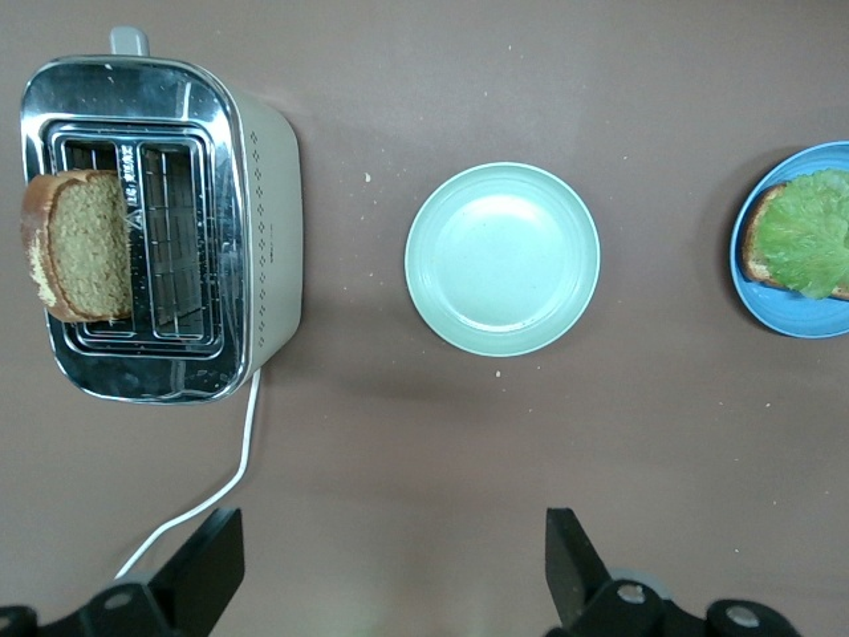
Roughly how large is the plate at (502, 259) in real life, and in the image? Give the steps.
Actual size ≈ 19.8 cm
Opposite edges: (502, 163), (502, 356)
Size in the image = 356 - 163 = 193 px
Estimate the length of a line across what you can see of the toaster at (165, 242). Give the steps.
Actual size ≈ 24.3 cm
Opposite edges: (155, 59), (174, 402)
Size in the image = sqrt((174 - 155)^2 + (402 - 59)^2) = 344 px
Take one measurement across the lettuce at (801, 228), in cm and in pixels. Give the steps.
Actual size ≈ 11.5 cm
Opposite edges: (801, 177), (801, 292)
Size in the image = 292 - 177 = 115 px
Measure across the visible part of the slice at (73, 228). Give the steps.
Actual size ≈ 10.1 cm
Opposite edges: (69, 171), (81, 322)
Size in the image = sqrt((81 - 69)^2 + (322 - 171)^2) = 151 px
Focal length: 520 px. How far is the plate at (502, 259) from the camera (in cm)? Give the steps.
Depth = focal length * actual size / size in the image = 520 * 19.8 / 193 = 53.3 cm
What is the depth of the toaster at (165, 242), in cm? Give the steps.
Depth = focal length * actual size / size in the image = 520 * 24.3 / 344 = 36.7 cm
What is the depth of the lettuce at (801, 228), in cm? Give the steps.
Depth = focal length * actual size / size in the image = 520 * 11.5 / 115 = 52.0 cm
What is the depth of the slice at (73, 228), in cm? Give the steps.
Depth = focal length * actual size / size in the image = 520 * 10.1 / 151 = 34.8 cm
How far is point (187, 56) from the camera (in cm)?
50.3
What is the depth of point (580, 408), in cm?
58.7
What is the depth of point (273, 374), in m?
0.580
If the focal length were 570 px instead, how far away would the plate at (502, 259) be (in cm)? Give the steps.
Depth = focal length * actual size / size in the image = 570 * 19.8 / 193 = 58.5 cm
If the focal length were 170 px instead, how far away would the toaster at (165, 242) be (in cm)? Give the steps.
Depth = focal length * actual size / size in the image = 170 * 24.3 / 344 = 12.0 cm
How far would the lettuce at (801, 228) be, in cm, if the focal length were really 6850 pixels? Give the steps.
Depth = focal length * actual size / size in the image = 6850 * 11.5 / 115 = 685.0 cm
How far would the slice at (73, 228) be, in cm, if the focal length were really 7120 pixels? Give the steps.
Depth = focal length * actual size / size in the image = 7120 * 10.1 / 151 = 476.2 cm
